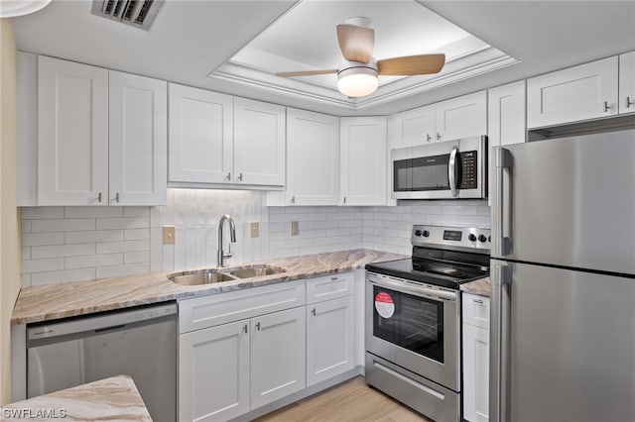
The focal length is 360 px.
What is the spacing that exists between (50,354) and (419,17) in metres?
2.53

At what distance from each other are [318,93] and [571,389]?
7.52ft

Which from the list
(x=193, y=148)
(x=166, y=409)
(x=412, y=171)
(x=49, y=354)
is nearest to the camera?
(x=49, y=354)

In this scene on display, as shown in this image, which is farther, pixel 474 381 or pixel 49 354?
pixel 474 381

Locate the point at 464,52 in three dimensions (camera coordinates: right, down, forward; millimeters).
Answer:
(899, -965, 2219)

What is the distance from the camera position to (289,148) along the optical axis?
114 inches

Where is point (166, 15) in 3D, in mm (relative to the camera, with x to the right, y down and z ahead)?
(-639, -827, 1535)

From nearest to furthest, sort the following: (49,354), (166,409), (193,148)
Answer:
(49,354)
(166,409)
(193,148)

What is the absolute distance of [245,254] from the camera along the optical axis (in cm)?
296

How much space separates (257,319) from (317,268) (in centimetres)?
60

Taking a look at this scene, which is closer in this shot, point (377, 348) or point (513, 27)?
point (513, 27)

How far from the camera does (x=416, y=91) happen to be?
252cm

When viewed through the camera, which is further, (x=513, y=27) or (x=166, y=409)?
(x=166, y=409)

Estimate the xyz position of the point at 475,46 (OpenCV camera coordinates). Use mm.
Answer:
(953, -995, 2191)

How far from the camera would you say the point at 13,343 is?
158cm

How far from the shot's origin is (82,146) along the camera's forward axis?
202cm

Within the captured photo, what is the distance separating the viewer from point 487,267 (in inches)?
103

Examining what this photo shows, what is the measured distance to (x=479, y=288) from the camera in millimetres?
2096

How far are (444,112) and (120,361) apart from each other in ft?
8.54

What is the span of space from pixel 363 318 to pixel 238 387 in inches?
42.2

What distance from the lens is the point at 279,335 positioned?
7.99 ft

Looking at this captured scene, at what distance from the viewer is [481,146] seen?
8.07ft

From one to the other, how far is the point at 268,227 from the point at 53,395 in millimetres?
2140
